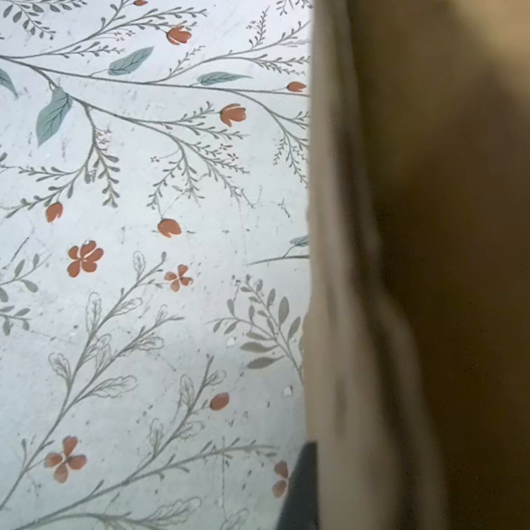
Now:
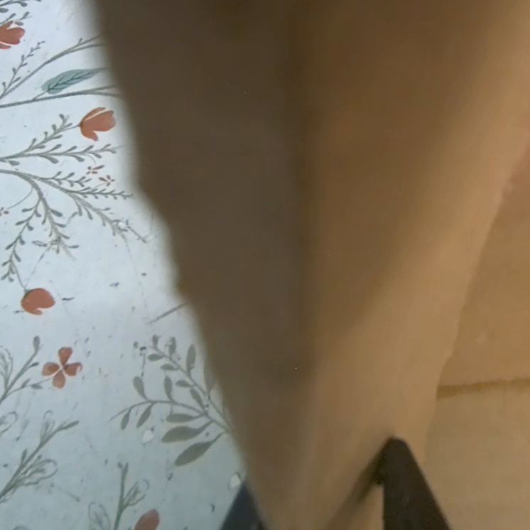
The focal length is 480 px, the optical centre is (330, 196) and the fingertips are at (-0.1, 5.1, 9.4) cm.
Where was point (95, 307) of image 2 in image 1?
[209, 243]
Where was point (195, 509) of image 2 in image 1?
[255, 401]
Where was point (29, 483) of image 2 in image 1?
[143, 349]
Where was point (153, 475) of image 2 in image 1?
[229, 369]
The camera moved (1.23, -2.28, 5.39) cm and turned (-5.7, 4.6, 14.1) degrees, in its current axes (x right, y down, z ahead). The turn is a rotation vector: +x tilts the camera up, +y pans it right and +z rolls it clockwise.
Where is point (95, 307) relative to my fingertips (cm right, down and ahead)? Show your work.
Match in image 1: (209, 243)
Lens distortion: small
With the camera's turn undone = (209, 243) rotated by (5.7, -4.6, -14.1) degrees = (178, 229)
Parallax in x = 178 - 95 = 83 px
Pixels from centre = 178 - 330 = -152 px
Depth = (focal length · move right - pixels from centre · move ahead) / parallax = (480 · 1.23 - (-152) · 5.39) / 83 = (590.4 - (-819.28)) / 83 = 1409.68 / 83 = 17.0 cm
Right of the camera ≈ -8.3 cm
Down from the camera ≈ 3.7 cm
From the fingertips = (right, down, depth) - fingertips = (-8.3, 3.7, 17.0) - (-0.1, 5.1, 9.4) = (-8.2, -1.4, 7.6) cm
Between the fingers? no
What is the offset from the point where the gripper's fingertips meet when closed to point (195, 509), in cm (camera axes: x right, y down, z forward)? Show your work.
Match in image 1: (255, 401)
Lens distortion: small
With the camera's turn undone = (255, 401) rotated by (5.7, -4.6, -14.1) degrees = (264, 365)
Parallax in y = 365 - 509 = -144 px
Pixels from centre = 365 - 196 = 169 px
Depth = (focal length · move down - pixels from centre · move ahead) / parallax = (480 · (-2.28) - 169 · 5.39) / (-144) = (-1094.4 - 910.91) / (-144) = -2005.31 / (-144) = 13.9 cm
Right of the camera ≈ -3.9 cm
Down from the camera ≈ 8.5 cm
From the fingertips = (right, down, depth) - fingertips = (-3.9, 8.5, 13.9) - (-0.1, 5.1, 9.4) = (-3.8, 3.4, 4.5) cm
Between the fingers? no
